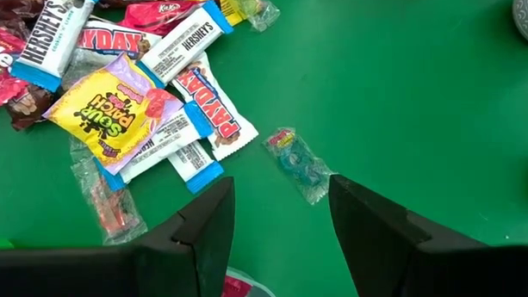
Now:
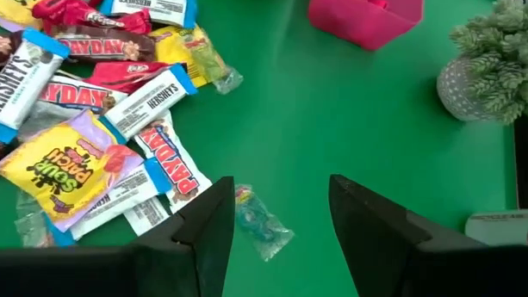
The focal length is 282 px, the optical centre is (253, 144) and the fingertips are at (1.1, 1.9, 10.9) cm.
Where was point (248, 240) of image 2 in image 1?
[292, 183]
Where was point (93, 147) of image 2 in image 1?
[133, 92]
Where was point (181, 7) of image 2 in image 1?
out of view
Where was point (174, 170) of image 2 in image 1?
[214, 114]
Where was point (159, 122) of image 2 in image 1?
[196, 65]
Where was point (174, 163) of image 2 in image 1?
[214, 107]
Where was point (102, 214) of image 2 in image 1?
[148, 159]
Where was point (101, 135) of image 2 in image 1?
[139, 80]
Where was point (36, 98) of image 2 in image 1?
[74, 45]
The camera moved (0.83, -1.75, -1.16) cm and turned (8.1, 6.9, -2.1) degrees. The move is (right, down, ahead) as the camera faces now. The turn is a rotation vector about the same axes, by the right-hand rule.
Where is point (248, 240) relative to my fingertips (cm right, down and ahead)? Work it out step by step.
In image 1: (292, 183)
Lens distortion: small
With the camera's turn undone = (292, 183) rotated by (-8.1, -6.9, 2.1) degrees = (256, 225)
Disparity in y = 225 − 240 = -15 px
Pixels from centre = 225 − 144 = 81 px
Depth = (focal length × move down − pixels from centre × move ahead) ÷ disparity = (282 × (-1.75) − 81 × (-1.16)) ÷ (-15) = (-493.5 − (-93.96)) ÷ (-15) = -399.54 ÷ (-15) = 26.6 cm
Right of the camera = (x − centre x) × depth ÷ focal length = (248 − 253) × 26.6 ÷ 282 = -0.5 cm
Down from the camera = (y − centre y) × depth ÷ focal length = (240 − 144) × 26.6 ÷ 282 = 9.1 cm
Offset = (right, down, depth) − fingertips = (-0.5, 9.1, 26.6) − (1.1, 1.9, 10.9) = (-1.6, 7.2, 15.7) cm
Would closing now pinch that exact spot? no
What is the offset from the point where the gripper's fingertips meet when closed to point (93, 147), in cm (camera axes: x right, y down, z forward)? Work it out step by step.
In image 1: (133, 92)
Lens distortion: small
With the camera's turn undone = (133, 92) rotated by (-8.1, -6.9, 2.1) degrees = (94, 125)
Disparity in y = 125 − 147 = -22 px
Pixels from centre = 125 − 144 = -19 px
Depth = (focal length × move down − pixels from centre × move ahead) ÷ disparity = (282 × (-1.75) − (-19) × (-1.16)) ÷ (-22) = (-493.5 − 22.04) ÷ (-22) = -515.54 ÷ (-22) = 23.4 cm
Right of the camera ≈ -13.4 cm
Down from the camera ≈ 0.3 cm
Offset = (right, down, depth) − fingertips = (-13.4, 0.3, 23.4) − (1.1, 1.9, 10.9) = (-14.5, -1.6, 12.5) cm
Would closing now pinch that exact spot? no
